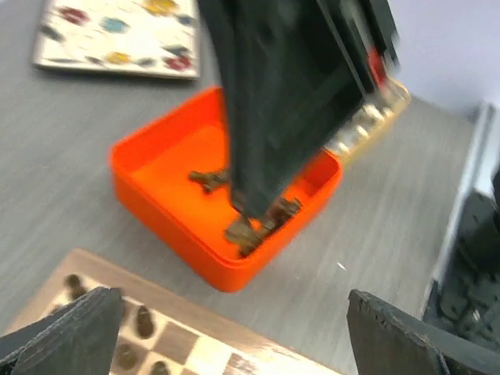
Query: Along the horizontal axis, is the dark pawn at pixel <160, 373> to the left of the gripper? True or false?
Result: True
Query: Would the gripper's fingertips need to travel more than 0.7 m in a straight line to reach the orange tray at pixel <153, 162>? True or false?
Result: False
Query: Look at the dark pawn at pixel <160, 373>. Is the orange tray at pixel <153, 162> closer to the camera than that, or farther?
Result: Farther
